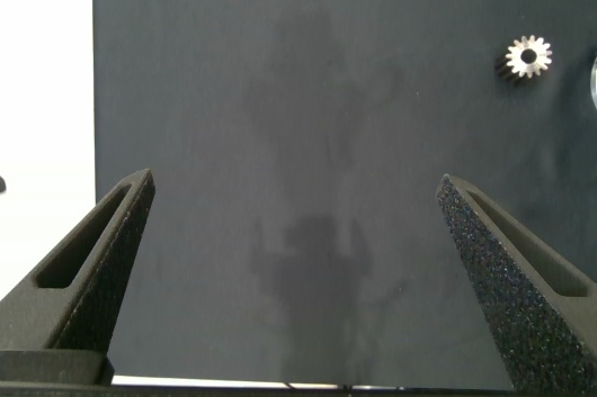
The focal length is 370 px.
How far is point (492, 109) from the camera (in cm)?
39.1
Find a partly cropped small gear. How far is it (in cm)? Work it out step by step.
Position in the image: (527, 60)
Opposite edges: (508, 47), (541, 71)
Size in the image = sqrt((541 - 508)^2 + (71 - 47)^2) = 41 px
Actual size: about 4.0 cm
Distance from the camera = focal length * actual size / size in the image = 370 * 4.0 / 41 = 36.1 cm
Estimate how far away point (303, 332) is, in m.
0.411
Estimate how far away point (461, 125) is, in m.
0.395
